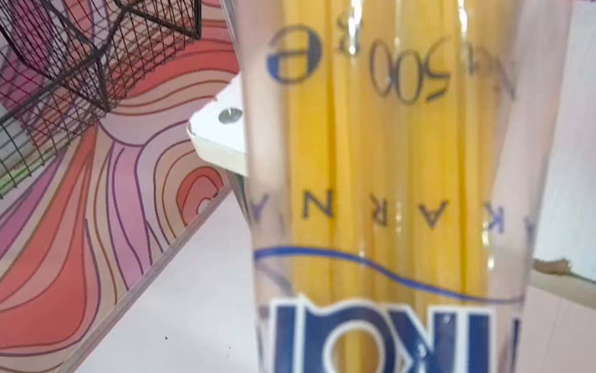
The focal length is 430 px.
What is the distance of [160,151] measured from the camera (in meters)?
0.679

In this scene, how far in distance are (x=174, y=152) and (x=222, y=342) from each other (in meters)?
0.289

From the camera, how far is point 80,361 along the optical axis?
580 mm

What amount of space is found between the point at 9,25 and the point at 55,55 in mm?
50

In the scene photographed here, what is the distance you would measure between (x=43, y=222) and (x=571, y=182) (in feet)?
1.900

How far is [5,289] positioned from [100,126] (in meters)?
0.210

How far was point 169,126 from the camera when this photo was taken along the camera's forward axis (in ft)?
2.236

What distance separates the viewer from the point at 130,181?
0.653 m

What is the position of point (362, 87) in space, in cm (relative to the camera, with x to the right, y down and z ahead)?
(0.9, -1.2, 5.8)

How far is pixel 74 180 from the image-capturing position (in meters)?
0.589

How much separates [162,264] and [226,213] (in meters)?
0.116

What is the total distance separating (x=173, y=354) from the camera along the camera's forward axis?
546 millimetres

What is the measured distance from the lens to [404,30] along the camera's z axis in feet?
0.194

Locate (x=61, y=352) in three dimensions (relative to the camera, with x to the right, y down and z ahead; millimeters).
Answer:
(-316, 217, 624)

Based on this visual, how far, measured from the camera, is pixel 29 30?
493 millimetres

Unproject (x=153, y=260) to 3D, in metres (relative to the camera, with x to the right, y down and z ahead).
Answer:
(-0.220, 0.115, 0.714)

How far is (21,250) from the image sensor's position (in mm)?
559
